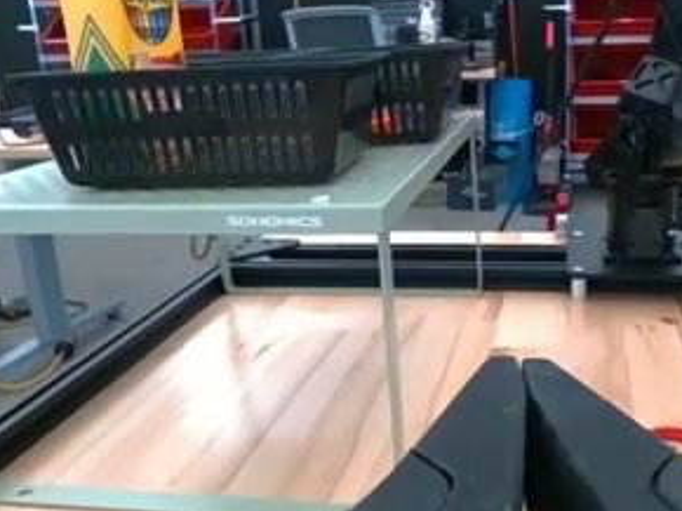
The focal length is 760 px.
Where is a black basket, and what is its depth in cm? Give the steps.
Position in the image: (250, 118)
Edge pixels: (199, 61), (203, 184)
Size in pixels = sqrt((203 - 199)^2 + (184 - 61)^2) = 123 px
Actual size ≈ 5.5 cm
Depth = focal length * actual size / size in pixels = 760 * 5.5 / 123 = 34.0 cm
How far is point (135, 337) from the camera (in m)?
0.54
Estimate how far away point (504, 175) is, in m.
3.54
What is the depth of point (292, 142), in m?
0.34
